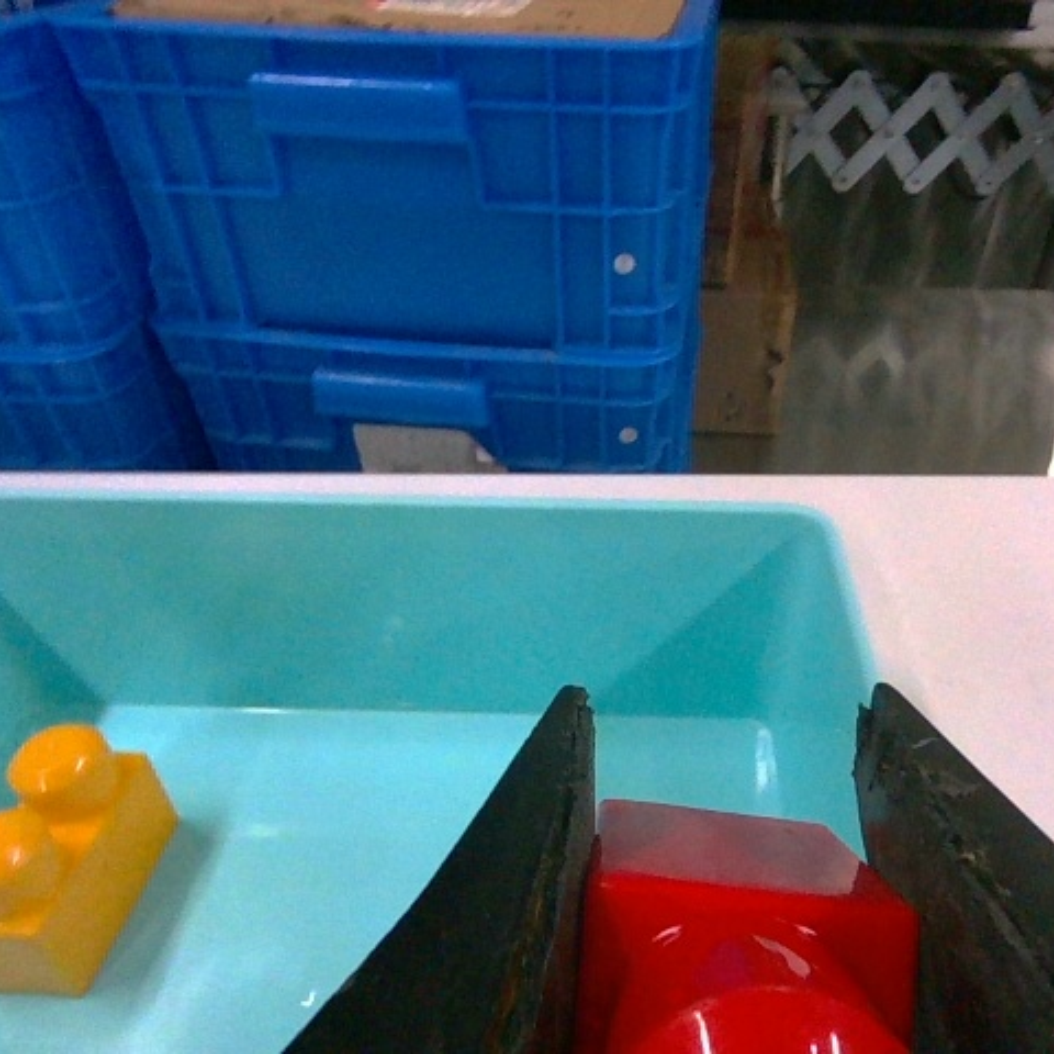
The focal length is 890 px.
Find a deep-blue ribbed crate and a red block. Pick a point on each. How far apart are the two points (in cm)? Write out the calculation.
Deep-blue ribbed crate: pixel (34, 258), depth: about 45.8 cm
Red block: pixel (741, 934), depth: about 7.5 cm
Gap across the image: about 37.1 cm
Depth gap = 45.8 - 7.5 = 38.3 cm
Distance = sqrt(gap across the image^2 + depth gap^2) = sqrt(37.1^2 + 38.3^2) = 53.3 cm
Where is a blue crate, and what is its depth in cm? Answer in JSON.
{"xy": [492, 192], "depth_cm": 44.5}
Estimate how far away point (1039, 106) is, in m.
1.259
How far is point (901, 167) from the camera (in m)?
1.281
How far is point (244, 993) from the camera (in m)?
0.262
